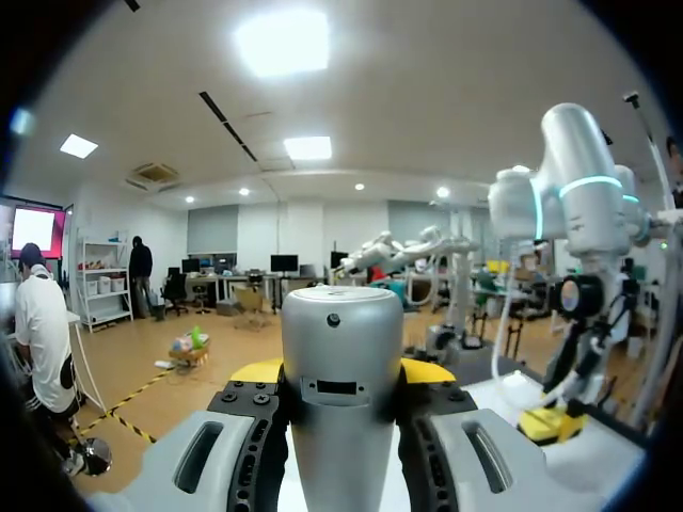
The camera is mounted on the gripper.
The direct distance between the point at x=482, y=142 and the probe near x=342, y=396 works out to 3.337 m.
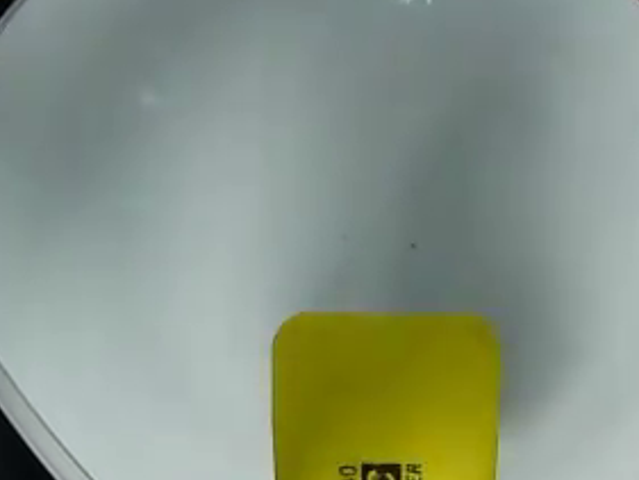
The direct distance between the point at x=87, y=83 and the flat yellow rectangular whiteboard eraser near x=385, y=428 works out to 0.218 m.
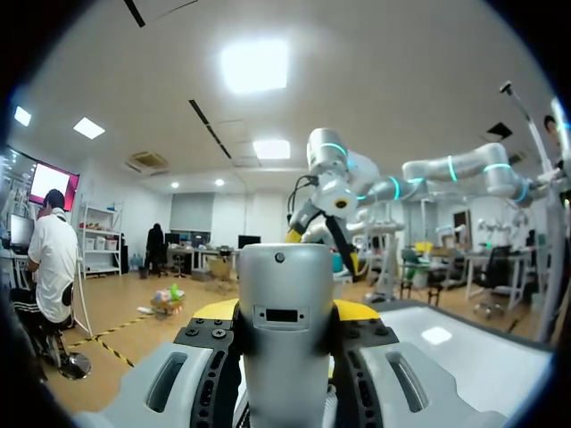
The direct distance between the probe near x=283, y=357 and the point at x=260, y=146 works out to 3.299 m.
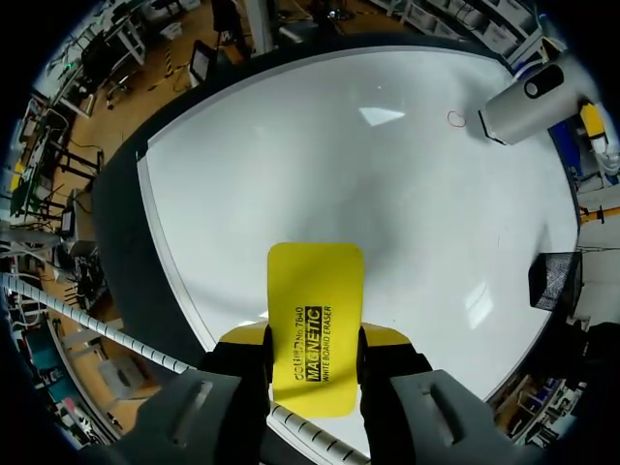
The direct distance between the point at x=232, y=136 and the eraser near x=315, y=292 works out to 0.173 m.
